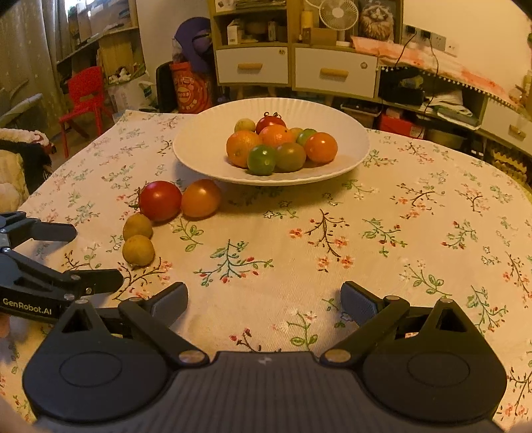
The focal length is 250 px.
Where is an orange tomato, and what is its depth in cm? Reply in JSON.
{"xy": [200, 199], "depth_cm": 20.2}
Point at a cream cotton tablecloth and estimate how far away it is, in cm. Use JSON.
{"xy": [415, 240], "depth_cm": 17.7}
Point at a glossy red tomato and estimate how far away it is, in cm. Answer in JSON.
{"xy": [160, 200], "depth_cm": 19.9}
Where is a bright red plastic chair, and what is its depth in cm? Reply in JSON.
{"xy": [85, 99], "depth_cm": 115.7}
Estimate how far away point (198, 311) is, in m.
0.150
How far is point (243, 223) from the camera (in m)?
0.205
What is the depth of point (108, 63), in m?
1.151
